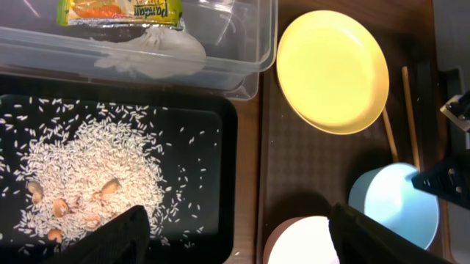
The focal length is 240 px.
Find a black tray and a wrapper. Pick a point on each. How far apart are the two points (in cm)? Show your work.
Black tray: at (213, 125), depth ≈ 30.8 cm
Wrapper: at (120, 11), depth ≈ 27.8 cm
Offset across the image ≈ 17.1 cm
Depth offset = 30.8 - 27.8 = 3.0 cm
Total distance = sqrt(offset across the image^2 + depth offset^2) = sqrt(17.1^2 + 3.0^2) = 17.4 cm
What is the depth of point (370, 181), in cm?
31.7
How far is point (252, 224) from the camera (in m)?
0.303
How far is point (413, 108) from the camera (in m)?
0.391
